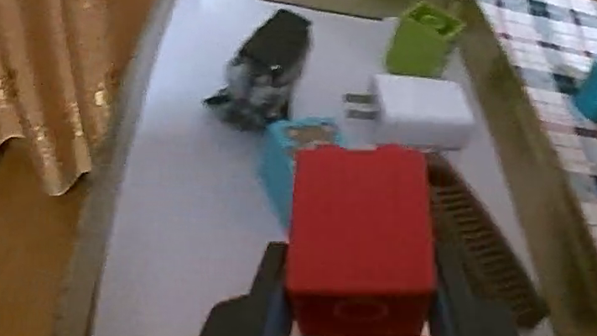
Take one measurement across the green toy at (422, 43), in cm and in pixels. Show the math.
Actual size ≈ 3.4 cm
Edge pixels: (395, 31), (448, 56)
Apparent size = √((448 − 395)² + (56 − 31)²) = 59 px
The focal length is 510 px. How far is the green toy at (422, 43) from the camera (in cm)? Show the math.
Depth = focal length × actual size ÷ apparent size = 510 × 3.4 ÷ 59 = 29.4 cm
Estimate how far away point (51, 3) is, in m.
0.61
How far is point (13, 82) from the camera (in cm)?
64.0
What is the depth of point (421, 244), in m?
0.11
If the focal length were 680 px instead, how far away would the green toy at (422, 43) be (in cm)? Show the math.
Depth = focal length × actual size ÷ apparent size = 680 × 3.4 ÷ 59 = 39.2 cm
